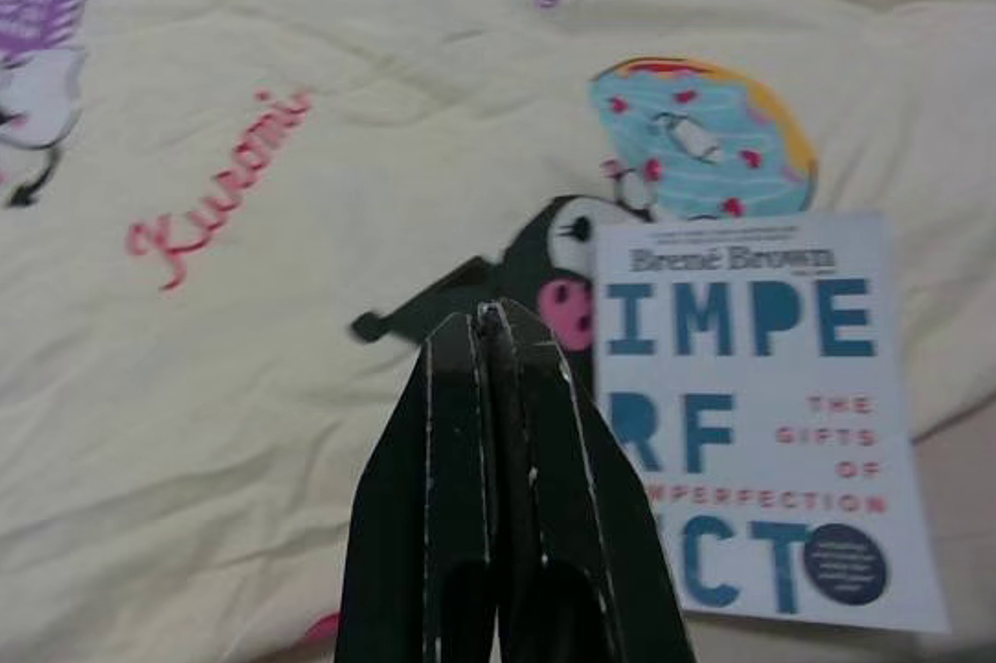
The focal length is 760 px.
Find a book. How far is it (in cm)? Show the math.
Position in the image: (754, 421)
Edges: (728, 220), (788, 620)
Apparent span = √((788 − 728)² + (620 − 220)²) = 404 px
Actual span ≈ 19.4 cm
Distance = focal length × actual span ÷ apparent span = 760 × 19.4 ÷ 404 = 36.5 cm
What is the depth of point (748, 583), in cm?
34.9
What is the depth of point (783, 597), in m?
0.341
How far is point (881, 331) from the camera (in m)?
0.371
